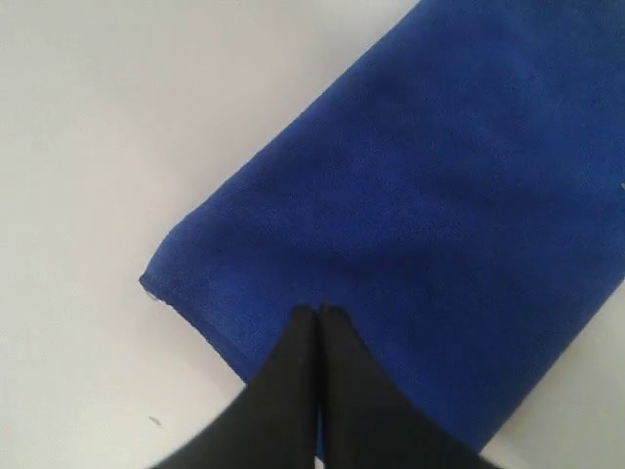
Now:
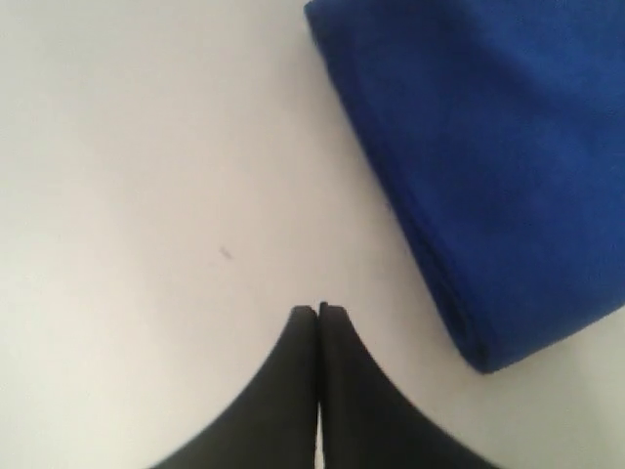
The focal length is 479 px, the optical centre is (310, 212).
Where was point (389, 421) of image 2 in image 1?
on the gripper
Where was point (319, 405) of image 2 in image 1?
on the gripper
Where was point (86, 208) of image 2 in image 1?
[45, 410]
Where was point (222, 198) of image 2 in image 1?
[146, 367]
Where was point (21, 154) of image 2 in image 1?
out of view
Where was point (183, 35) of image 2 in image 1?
[90, 251]
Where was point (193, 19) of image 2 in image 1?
[95, 236]
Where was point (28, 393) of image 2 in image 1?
out of view
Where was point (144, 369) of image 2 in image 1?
out of view
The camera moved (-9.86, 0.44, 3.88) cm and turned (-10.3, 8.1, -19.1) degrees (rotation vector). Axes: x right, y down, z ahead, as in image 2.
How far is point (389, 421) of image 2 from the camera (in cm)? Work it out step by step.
Match in image 1: it moves with the camera, so can't triangulate
Depth ≈ 7.0 cm
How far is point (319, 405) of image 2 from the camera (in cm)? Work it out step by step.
Match in image 1: it moves with the camera, so can't triangulate
Depth ≈ 9.1 cm
